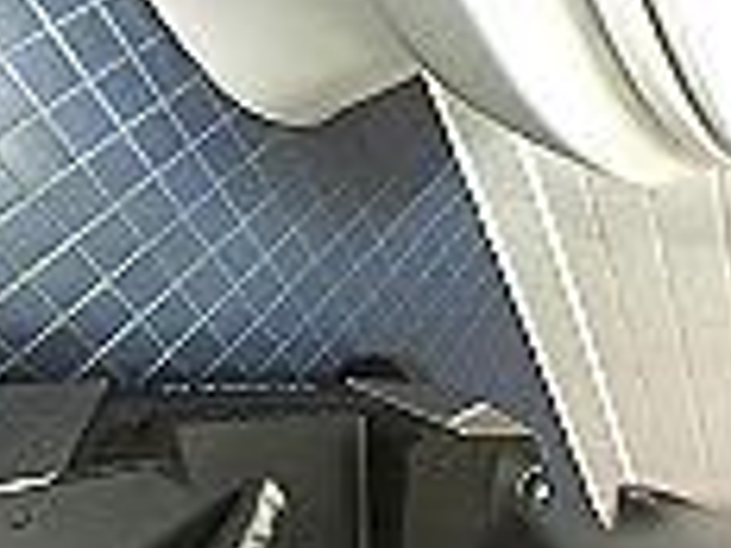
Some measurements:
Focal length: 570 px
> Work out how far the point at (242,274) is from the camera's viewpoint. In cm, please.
63.3 cm from the camera.
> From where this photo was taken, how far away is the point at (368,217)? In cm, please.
75.7 cm, roughly.
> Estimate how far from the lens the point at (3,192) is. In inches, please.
19.3 in from the camera.
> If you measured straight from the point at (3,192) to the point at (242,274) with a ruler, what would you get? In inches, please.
Looks like 9.7 in.
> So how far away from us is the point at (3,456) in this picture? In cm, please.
Close to 29.0 cm.
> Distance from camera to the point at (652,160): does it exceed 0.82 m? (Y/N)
N
